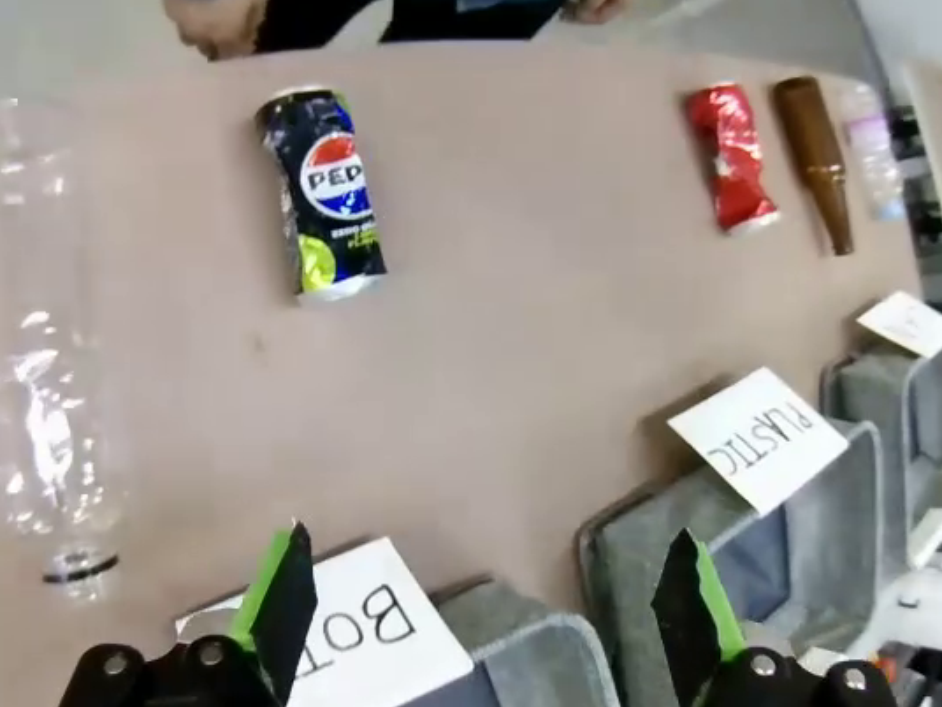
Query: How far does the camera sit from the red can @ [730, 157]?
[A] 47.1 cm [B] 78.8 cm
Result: [A] 47.1 cm
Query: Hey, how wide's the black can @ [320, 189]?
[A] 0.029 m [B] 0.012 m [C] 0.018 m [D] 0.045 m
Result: [D] 0.045 m
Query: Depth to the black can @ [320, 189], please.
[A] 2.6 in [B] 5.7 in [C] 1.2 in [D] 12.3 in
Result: [D] 12.3 in
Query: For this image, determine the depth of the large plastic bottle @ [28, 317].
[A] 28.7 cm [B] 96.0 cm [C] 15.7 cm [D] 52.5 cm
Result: [A] 28.7 cm
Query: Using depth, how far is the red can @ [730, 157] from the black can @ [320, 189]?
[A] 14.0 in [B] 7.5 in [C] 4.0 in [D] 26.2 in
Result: [A] 14.0 in
